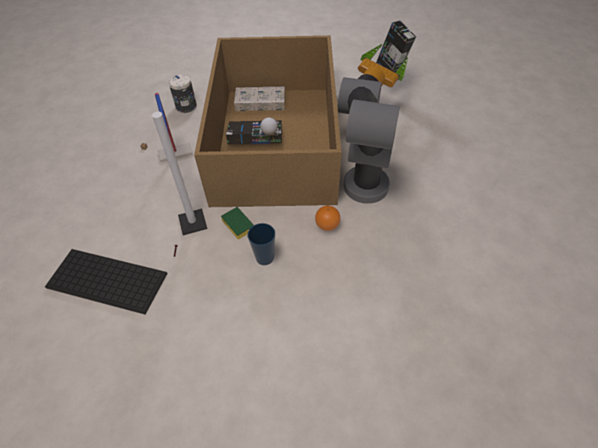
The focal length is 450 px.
Distance of the cup at pixel column 261, row 237 from the lens, in metres? Return JSON. -> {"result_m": 1.25}
The ball at pixel column 268, row 126 — depth, in metres? Return JSON. -> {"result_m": 1.47}
How far away does the box at pixel column 396, row 46 sit from the point where this was shot, in metres? Return JSON. -> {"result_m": 1.53}
Compute the depth of the surface at column 213, row 48 in camera coordinates. Give it in metres. Return JSON. -> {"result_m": 1.95}
What's the depth to the surface at column 237, row 101, in metres? Return JSON. -> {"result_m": 1.66}
Estimate the distance between the camera and the surface at column 227, row 443. Give it in metres. Return JSON. -> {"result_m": 0.98}
Let me know the depth of the surface at column 264, row 144. Give it in metres. Return JSON. -> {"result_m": 1.56}
